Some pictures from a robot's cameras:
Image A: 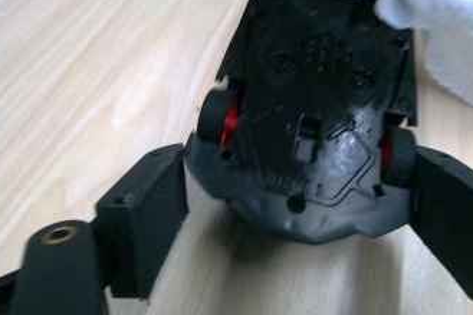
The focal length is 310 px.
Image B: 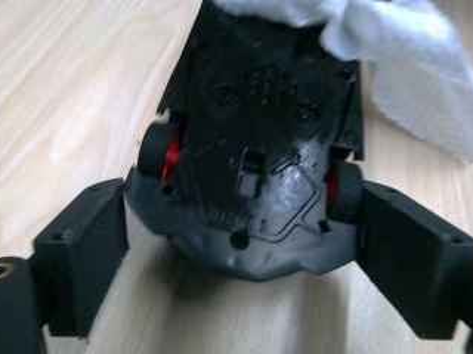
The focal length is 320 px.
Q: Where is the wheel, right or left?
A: Right.
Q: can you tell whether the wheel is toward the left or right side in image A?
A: Right.
